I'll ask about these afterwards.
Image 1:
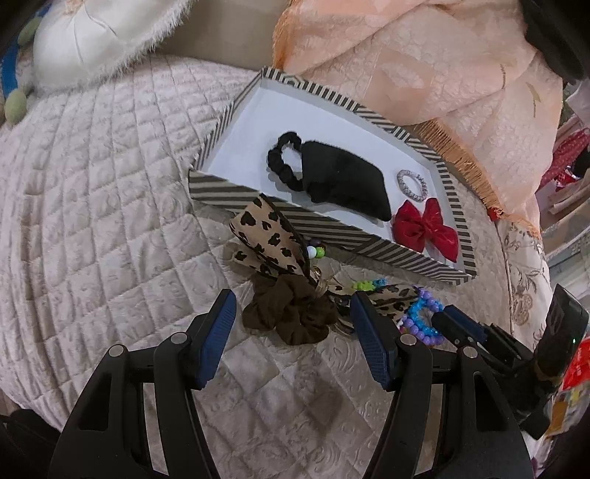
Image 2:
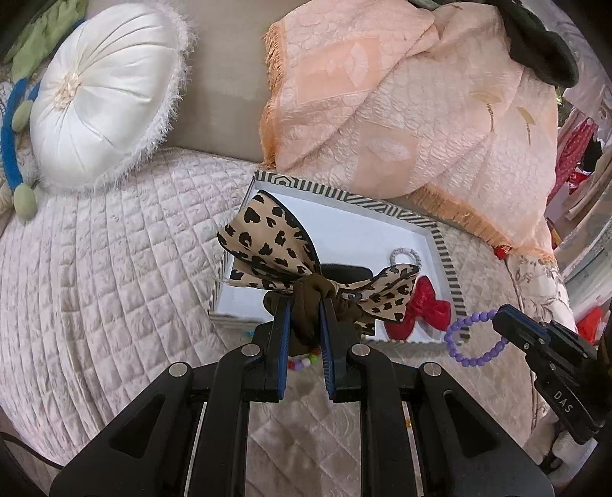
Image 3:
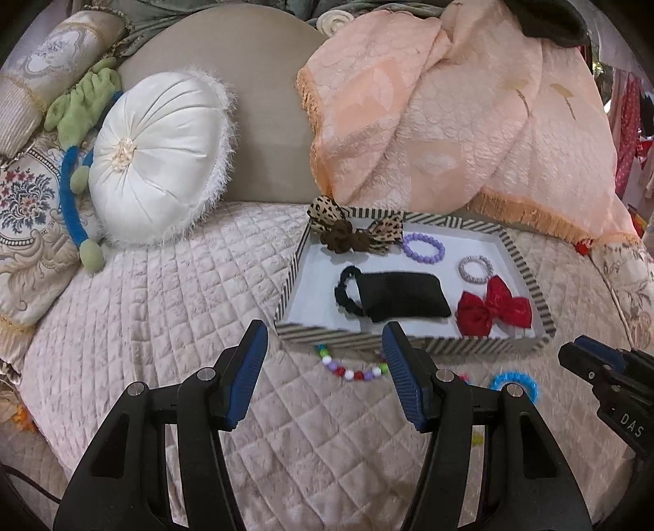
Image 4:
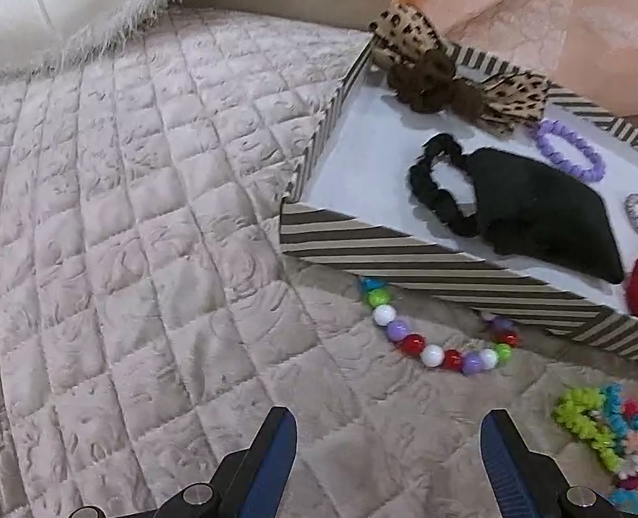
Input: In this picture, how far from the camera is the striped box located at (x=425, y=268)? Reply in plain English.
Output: I'd say 16.1 centimetres.
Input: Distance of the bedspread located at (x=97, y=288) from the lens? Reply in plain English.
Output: I'd say 17.6 centimetres.
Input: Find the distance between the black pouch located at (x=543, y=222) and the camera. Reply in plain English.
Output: Approximately 17.6 centimetres.
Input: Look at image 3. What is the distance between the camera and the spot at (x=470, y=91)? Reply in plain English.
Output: It's roughly 31.4 centimetres from the lens.
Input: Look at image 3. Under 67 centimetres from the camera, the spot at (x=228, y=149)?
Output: yep
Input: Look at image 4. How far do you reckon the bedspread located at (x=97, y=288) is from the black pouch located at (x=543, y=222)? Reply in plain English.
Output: Straight line: 21.8 centimetres.
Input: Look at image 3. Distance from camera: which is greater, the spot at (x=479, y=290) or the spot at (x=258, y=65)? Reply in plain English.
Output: It's the spot at (x=258, y=65).
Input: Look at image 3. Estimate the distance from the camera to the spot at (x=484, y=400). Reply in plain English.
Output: Close to 6.4 centimetres.
